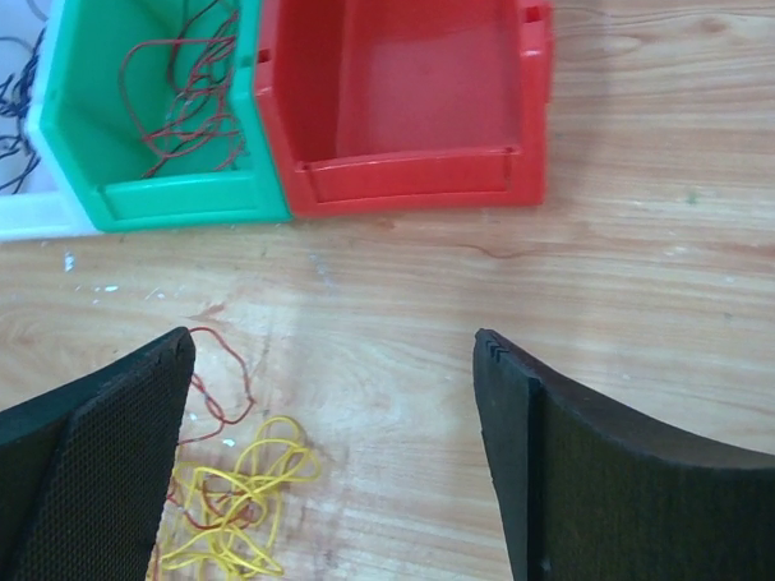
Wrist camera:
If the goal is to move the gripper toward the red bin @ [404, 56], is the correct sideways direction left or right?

right

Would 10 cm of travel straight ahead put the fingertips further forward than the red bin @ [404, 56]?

no

